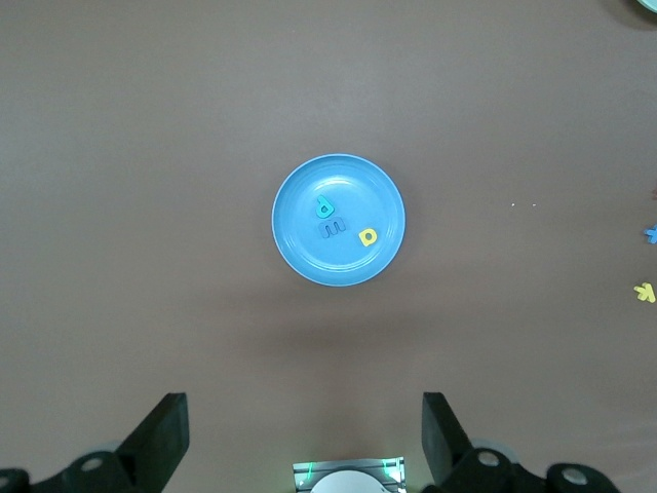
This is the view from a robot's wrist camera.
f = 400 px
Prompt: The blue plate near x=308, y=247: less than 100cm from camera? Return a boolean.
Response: true

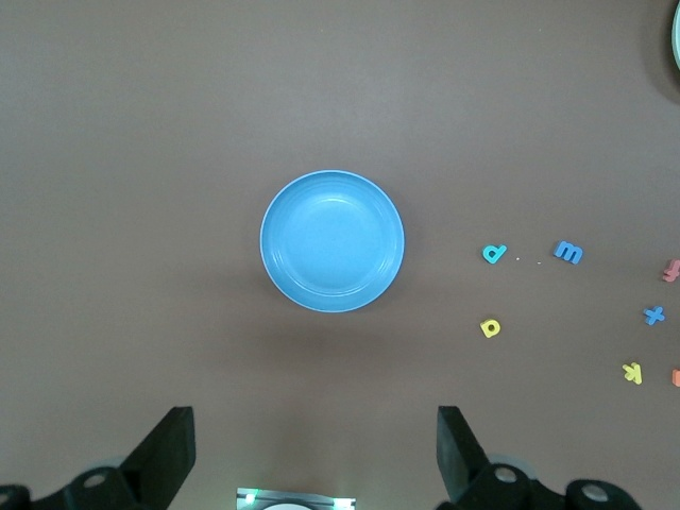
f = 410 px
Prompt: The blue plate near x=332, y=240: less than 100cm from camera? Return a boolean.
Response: true

